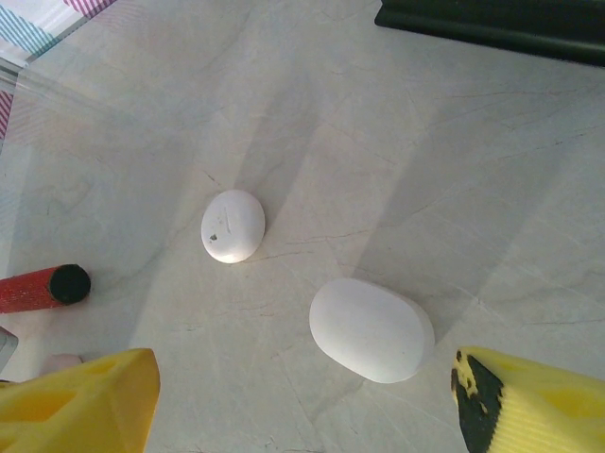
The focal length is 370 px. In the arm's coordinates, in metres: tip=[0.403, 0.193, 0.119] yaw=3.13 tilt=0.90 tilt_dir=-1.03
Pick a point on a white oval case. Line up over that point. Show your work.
White oval case: at (371, 330)
Spot straight below the gripper: (407, 351)
Offset right in the image ~ -0.016 m
Offset up in the image ~ 0.009 m
Image right, in the arm's axes = (cos(yaw), sin(yaw)) = (cos(3.13), sin(3.13)) = (-1.000, 0.012)
Image up, in the arm's axes = (-sin(yaw), cos(yaw)) = (-0.012, -1.000)
Move = offset right * image right + offset up * image up = -0.016 * (-1.000, 0.012) + 0.009 * (-0.012, -1.000) = (0.016, -0.009) m
Target = tip + move = (0.403, 0.193) + (0.016, -0.009) = (0.419, 0.184) m
Distance to move = sqrt(0.016**2 + (-0.009)**2) = 0.018 m
Lined up already (within 0.02 m)? 0.018 < 0.02, so yes
